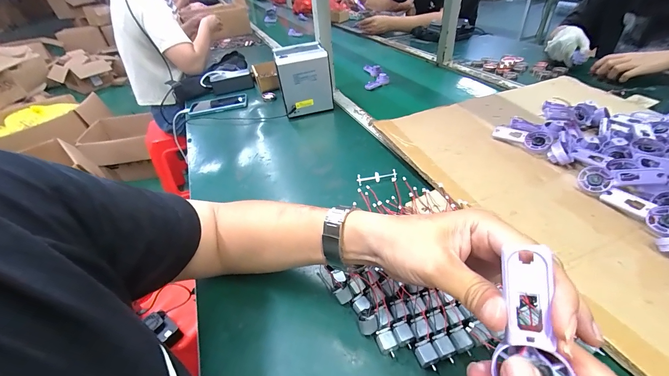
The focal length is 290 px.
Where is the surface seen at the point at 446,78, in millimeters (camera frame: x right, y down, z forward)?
(361, -356, 949)

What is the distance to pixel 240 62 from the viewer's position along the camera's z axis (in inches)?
40.55

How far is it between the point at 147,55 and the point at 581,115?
1398mm

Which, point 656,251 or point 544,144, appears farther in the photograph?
point 544,144

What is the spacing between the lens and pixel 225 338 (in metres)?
0.339

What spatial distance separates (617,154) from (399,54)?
88.7 cm

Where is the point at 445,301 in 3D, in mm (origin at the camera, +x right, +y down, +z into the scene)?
(125, 128, 330)

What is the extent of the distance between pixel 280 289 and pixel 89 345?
221 mm

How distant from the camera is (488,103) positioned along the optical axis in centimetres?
67.6

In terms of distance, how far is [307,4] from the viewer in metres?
2.073

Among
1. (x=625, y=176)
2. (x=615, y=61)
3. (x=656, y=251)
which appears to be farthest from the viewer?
(x=615, y=61)

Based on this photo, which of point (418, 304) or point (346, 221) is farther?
point (418, 304)

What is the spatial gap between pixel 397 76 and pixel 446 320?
0.876 metres

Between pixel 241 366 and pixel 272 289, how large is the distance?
9.3cm

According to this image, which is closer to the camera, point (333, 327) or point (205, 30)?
point (333, 327)

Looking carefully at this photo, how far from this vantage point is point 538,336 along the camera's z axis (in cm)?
16.1

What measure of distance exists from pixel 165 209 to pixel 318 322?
0.689 feet

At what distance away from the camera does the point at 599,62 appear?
0.835 metres

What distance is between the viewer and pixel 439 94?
2.802 feet

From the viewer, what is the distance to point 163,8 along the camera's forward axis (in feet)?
3.571

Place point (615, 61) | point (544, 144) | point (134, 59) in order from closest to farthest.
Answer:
point (544, 144), point (615, 61), point (134, 59)

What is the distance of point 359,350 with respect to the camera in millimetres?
319

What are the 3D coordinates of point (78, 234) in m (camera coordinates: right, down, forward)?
(-0.186, 0.034, 0.214)
